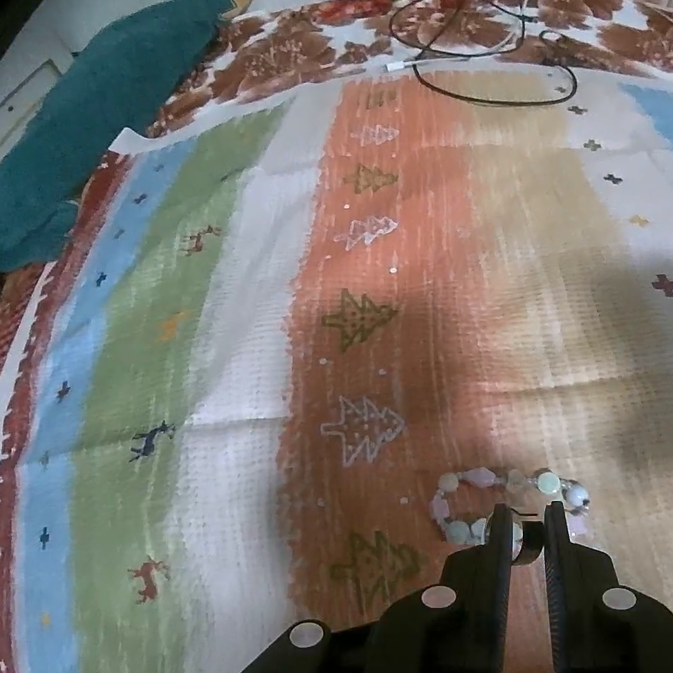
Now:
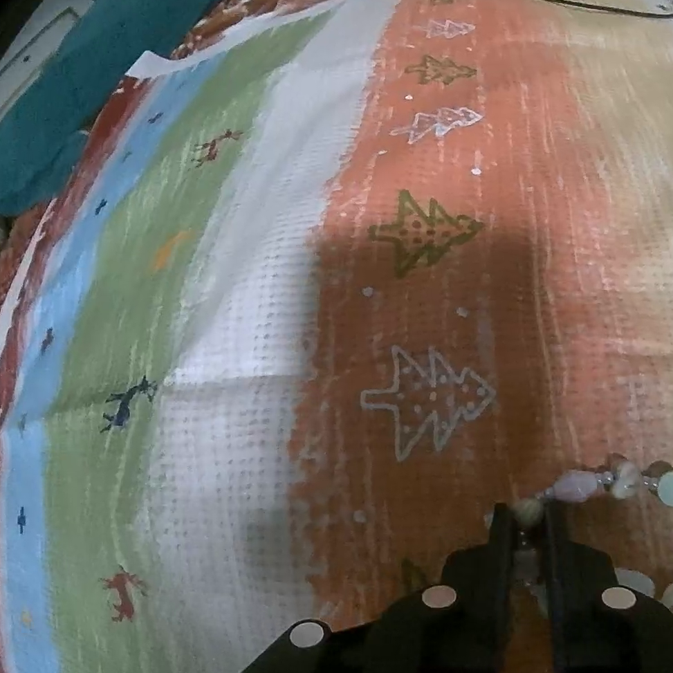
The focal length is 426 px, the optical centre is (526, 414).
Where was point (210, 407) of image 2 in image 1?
[222, 439]
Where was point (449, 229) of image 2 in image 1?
[375, 316]
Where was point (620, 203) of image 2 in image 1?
[493, 287]
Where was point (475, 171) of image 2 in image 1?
[393, 270]
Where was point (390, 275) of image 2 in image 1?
[337, 350]
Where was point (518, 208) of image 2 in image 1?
[421, 297]
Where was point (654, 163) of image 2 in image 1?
[523, 250]
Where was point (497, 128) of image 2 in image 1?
[410, 232]
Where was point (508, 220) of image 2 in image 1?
[414, 307]
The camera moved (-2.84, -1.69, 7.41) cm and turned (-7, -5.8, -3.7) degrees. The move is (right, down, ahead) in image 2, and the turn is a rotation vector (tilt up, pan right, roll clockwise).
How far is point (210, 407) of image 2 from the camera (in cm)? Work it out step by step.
Match in image 1: (222, 439)
Lens distortion: too large to triangulate
Depth by eye ≈ 12.0 cm
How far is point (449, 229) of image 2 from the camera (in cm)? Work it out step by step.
Match in image 1: (375, 316)
Lens distortion: too large to triangulate
Depth by eye ≈ 14.7 cm
